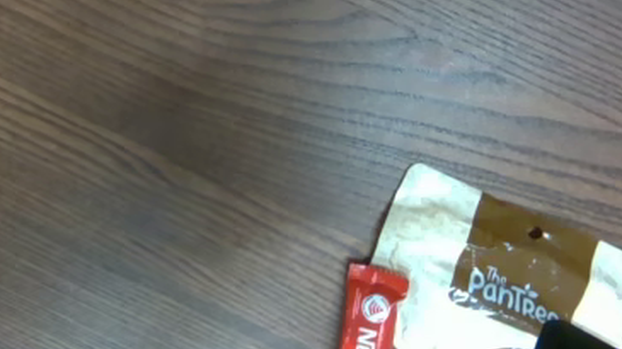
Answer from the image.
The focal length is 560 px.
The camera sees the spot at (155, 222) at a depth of 32 cm.
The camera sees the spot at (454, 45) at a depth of 32 cm.
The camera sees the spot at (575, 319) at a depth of 33 cm.
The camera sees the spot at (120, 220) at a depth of 32 cm.
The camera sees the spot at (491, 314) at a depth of 32 cm.
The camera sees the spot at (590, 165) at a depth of 33 cm.
